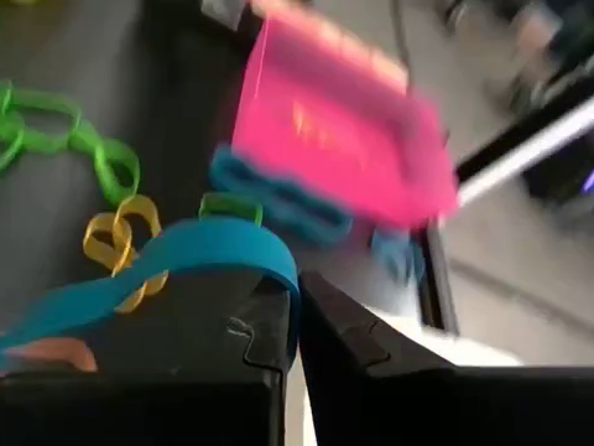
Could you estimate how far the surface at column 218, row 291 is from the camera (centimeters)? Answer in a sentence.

In this image, the depth of the surface at column 218, row 291 is roughly 31.0 cm.

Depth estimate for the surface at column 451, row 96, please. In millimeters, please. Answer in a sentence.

The range from the camera to the surface at column 451, row 96 is 3030 mm.

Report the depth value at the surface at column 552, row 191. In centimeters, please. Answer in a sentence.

The surface at column 552, row 191 sits 281.1 cm from the camera.

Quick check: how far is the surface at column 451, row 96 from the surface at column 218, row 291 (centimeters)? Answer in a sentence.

Going straight from the surface at column 451, row 96 to the surface at column 218, row 291 covers 312.1 cm.

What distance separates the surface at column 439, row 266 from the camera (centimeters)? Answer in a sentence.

The surface at column 439, row 266 appears at a camera distance of 46.1 cm.

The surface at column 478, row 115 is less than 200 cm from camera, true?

nope

